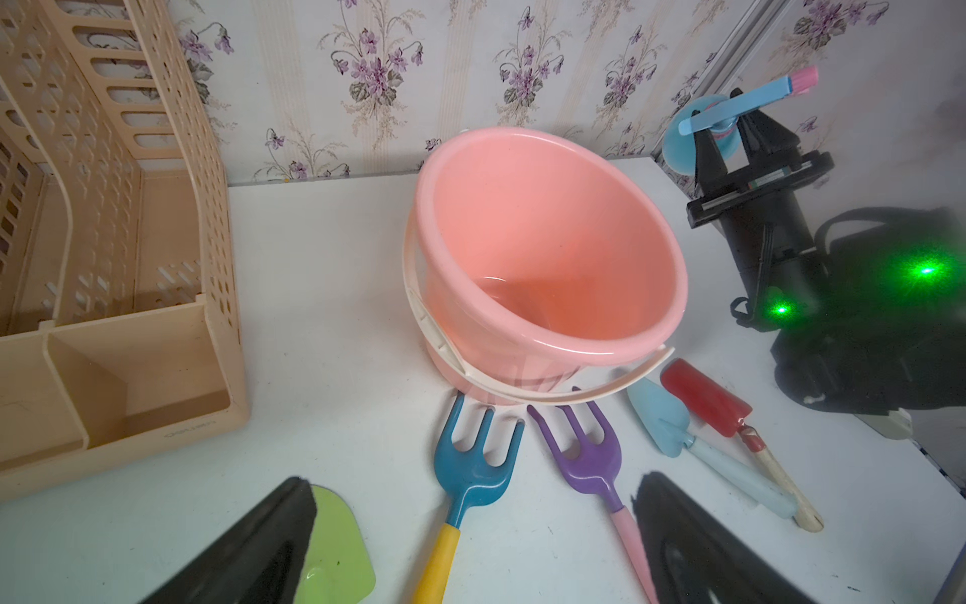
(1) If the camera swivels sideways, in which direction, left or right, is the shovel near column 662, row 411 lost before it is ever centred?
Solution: left
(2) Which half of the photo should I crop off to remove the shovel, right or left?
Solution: right
